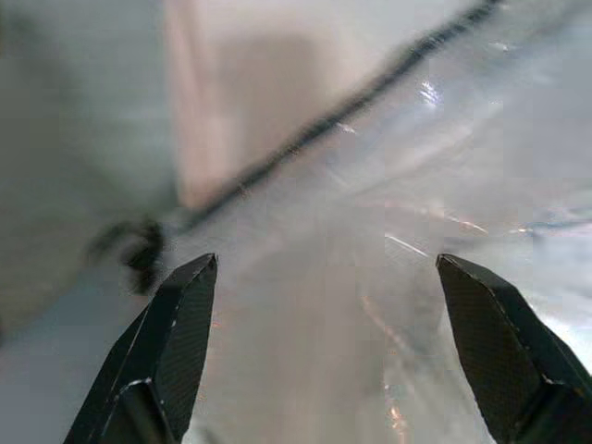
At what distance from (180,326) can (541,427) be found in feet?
0.242

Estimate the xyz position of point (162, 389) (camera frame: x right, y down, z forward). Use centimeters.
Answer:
(-2.5, 3.2, 7.0)

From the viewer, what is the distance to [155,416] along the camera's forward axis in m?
0.070

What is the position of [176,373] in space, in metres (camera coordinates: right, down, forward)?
(-0.025, 0.032, 0.077)

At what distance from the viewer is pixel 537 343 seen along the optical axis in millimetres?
72

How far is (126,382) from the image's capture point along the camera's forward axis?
0.214 ft

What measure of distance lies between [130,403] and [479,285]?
0.257ft

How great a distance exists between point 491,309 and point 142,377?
0.241 ft

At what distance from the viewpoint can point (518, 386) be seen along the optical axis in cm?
7.4

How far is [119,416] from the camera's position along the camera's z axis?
0.064 meters

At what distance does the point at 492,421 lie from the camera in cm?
8.2

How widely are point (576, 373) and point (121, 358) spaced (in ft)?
0.273

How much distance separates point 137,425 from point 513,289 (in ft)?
0.276

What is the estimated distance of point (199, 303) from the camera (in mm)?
96

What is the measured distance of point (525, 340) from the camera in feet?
0.239

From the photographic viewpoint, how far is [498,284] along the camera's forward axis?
0.087m

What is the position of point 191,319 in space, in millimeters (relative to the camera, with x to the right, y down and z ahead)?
(-24, 24, 88)
